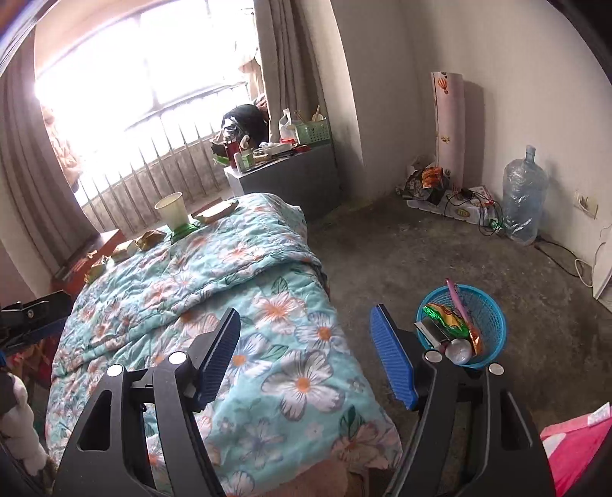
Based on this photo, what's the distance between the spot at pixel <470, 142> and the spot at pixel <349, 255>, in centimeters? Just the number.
106.6
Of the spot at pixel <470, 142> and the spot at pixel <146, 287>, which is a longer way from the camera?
spot at pixel <470, 142>
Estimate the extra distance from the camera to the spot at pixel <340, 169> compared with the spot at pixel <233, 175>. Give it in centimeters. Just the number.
30.9
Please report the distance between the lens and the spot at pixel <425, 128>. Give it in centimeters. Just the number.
131.8
